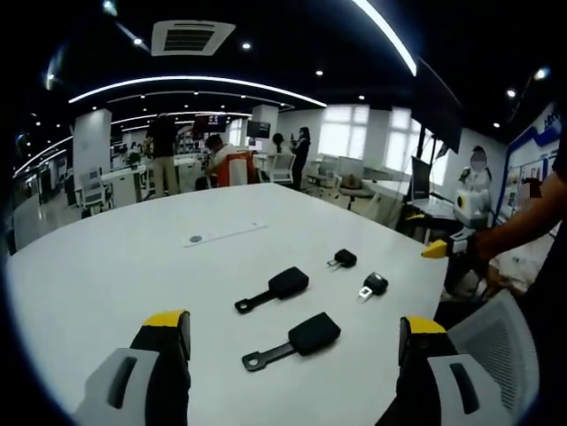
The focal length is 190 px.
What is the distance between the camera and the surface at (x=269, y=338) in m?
approx. 0.27 m

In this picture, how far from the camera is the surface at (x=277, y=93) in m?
approx. 4.51 m

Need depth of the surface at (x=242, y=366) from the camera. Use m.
approx. 0.22 m

